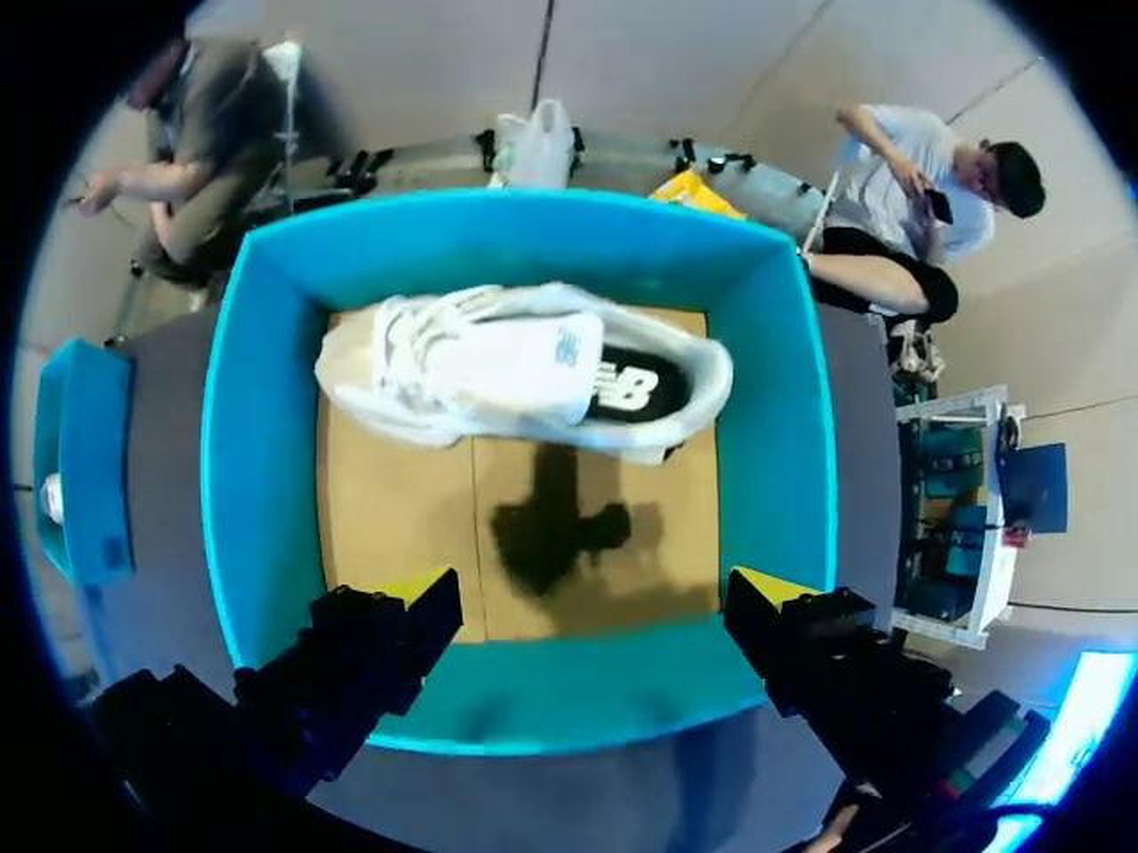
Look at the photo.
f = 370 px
Do you know how wide the shoe @ x=546, y=363 is? Round it. Don't use digits. Eight centimetres
